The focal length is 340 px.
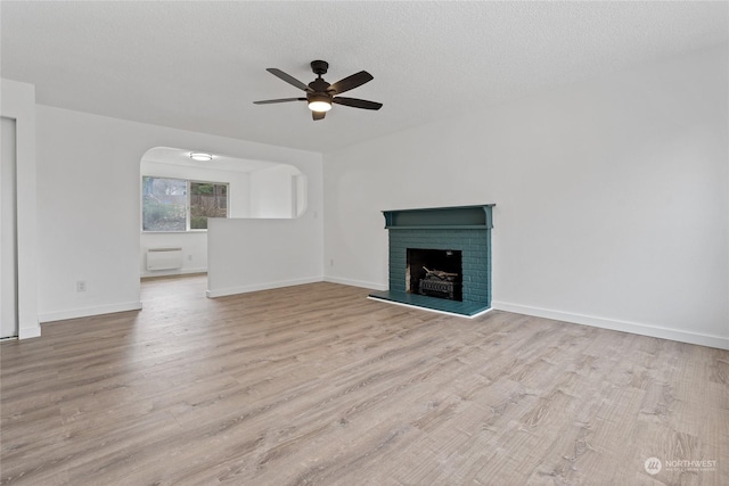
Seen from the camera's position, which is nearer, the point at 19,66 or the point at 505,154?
the point at 19,66

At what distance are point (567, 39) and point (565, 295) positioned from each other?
2.40 m

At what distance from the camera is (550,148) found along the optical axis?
12.1ft

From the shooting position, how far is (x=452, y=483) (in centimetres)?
137

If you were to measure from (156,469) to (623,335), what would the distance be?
3.65 m

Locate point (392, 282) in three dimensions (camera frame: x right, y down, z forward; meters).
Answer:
(0.42, 0.60, 5.18)

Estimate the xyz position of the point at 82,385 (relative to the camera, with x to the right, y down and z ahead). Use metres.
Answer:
(-1.84, 0.93, 2.24)

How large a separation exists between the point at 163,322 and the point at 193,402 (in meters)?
2.11

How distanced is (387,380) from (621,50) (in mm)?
3192

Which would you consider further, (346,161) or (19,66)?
(346,161)

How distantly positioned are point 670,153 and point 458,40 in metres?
2.10

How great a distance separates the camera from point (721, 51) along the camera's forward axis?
274cm

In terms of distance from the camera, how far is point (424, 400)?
6.64 feet

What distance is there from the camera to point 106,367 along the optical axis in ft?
8.31

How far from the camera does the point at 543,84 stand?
137 inches

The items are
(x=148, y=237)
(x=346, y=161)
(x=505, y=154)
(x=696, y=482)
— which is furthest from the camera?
(x=148, y=237)

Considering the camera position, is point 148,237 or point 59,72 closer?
point 59,72

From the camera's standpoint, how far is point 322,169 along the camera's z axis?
259 inches

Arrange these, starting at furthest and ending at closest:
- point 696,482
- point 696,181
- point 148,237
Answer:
point 148,237 > point 696,181 > point 696,482

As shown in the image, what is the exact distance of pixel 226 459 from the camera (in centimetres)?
151

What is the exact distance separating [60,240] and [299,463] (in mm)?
4157

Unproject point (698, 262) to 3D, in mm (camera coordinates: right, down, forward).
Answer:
(2779, 161, 2857)

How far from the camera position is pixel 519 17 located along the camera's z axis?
233 centimetres
